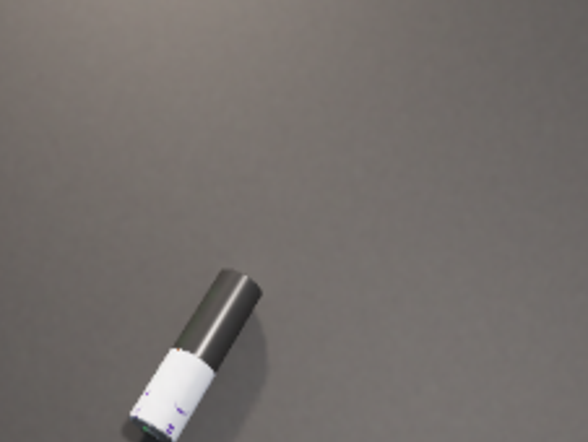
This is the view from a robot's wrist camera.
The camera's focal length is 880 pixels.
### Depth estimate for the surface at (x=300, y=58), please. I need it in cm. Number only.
31.4

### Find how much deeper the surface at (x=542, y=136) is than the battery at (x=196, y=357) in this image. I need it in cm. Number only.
6.3

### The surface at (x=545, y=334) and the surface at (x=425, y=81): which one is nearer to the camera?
surface at (x=545, y=334)

